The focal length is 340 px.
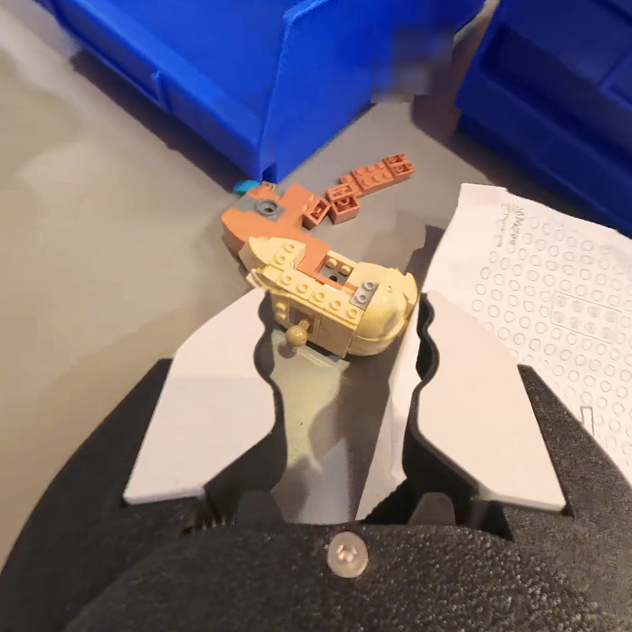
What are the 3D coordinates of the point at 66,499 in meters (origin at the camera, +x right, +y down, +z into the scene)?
(-0.042, 0.031, 0.064)

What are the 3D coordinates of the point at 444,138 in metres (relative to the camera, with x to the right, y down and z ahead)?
(0.094, -0.129, 0.240)

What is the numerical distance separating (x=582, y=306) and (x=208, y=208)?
21.3 cm

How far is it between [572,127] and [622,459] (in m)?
0.184

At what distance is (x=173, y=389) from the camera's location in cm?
8.5

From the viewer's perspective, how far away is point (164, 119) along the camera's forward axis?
0.724 feet

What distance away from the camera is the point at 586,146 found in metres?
0.183

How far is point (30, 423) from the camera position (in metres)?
0.165

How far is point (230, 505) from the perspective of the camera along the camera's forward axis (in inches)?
2.71

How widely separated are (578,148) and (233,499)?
9.68 inches

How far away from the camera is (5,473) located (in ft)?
0.520

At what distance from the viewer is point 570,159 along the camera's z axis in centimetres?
19.3

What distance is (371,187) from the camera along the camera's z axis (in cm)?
21.3

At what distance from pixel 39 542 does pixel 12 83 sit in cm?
26.7

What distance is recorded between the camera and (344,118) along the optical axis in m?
0.216

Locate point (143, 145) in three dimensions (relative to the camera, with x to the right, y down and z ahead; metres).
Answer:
(-0.100, -0.101, 0.214)
